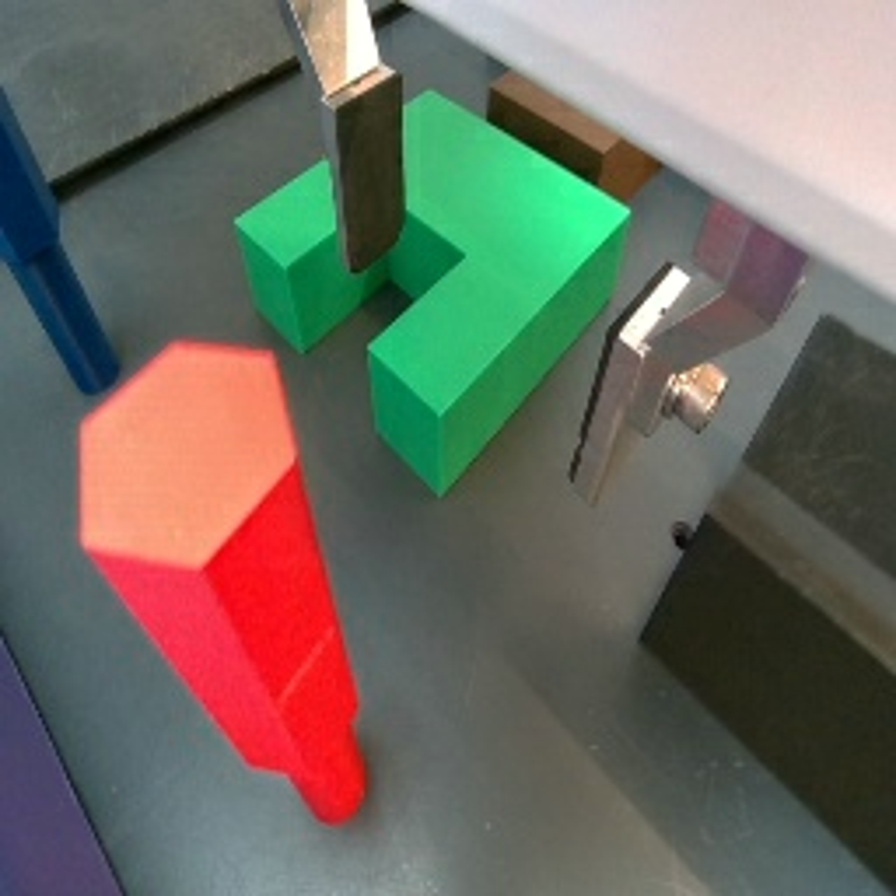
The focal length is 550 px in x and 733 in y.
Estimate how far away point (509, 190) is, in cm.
19.9
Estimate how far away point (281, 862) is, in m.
0.12
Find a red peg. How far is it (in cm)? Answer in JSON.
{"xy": [194, 505], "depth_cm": 5.1}
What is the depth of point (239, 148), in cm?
26.9
